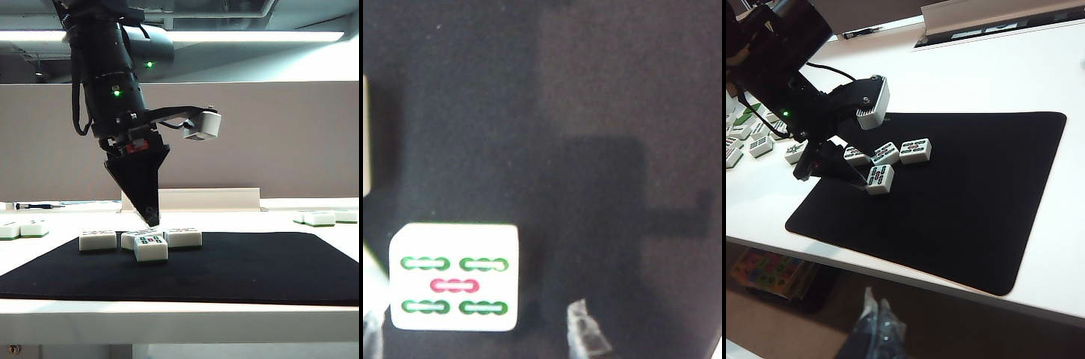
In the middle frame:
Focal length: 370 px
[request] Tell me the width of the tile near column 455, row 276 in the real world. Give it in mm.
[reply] 46
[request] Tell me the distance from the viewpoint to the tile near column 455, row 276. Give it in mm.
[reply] 133
